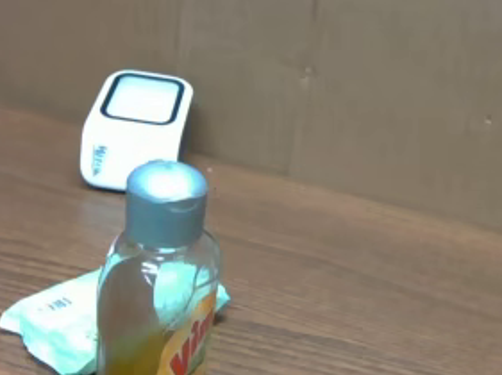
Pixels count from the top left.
**Question:** When painting this scene from back to front, would the bottle at (159, 270) be painted before the white barcode scanner?
A: yes
B: no
**Answer:** B

**Question:** Rebuilding this photo as paper cutout layers, should the bottle at (159, 270) be placed behind the white barcode scanner?
A: yes
B: no
**Answer:** B

**Question:** Which half of the picture would contain the white barcode scanner, right or left, after a flip that keeps the left and right edges where they are?
A: right
B: left
**Answer:** B

